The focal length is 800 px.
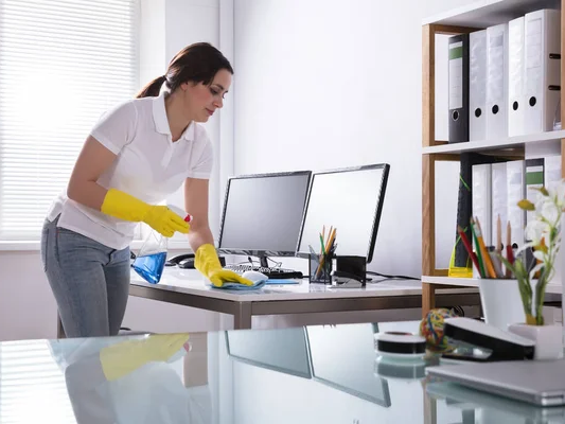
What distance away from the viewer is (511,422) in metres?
0.69

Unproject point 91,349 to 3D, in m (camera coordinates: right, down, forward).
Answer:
(-0.26, 0.19, 1.08)

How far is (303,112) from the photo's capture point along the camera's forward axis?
360 cm

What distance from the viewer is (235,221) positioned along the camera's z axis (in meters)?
3.24

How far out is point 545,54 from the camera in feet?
5.84

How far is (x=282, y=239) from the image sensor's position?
2904 millimetres

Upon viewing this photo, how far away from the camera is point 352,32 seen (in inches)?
128

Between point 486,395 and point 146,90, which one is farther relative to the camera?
point 146,90

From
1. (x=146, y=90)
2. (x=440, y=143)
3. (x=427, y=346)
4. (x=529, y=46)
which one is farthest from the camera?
(x=146, y=90)

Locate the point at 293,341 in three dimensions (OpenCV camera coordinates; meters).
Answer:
(0.02, 0.20, 1.21)

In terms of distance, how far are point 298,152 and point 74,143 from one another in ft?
4.37

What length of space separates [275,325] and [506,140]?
159 cm

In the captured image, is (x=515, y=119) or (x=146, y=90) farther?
(x=146, y=90)

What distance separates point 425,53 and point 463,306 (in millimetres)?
779

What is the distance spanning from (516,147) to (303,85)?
174 centimetres

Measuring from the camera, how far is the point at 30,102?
4.15 m

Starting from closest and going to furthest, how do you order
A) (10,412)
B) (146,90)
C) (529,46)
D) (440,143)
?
1. (10,412)
2. (529,46)
3. (440,143)
4. (146,90)

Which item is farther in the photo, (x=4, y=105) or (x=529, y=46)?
(x=4, y=105)

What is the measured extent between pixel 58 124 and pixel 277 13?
4.29 ft

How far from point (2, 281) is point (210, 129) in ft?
4.27

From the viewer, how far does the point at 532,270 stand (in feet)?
3.32

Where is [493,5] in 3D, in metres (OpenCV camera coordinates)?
(0.50, -0.49, 1.92)

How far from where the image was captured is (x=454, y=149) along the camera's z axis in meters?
2.03
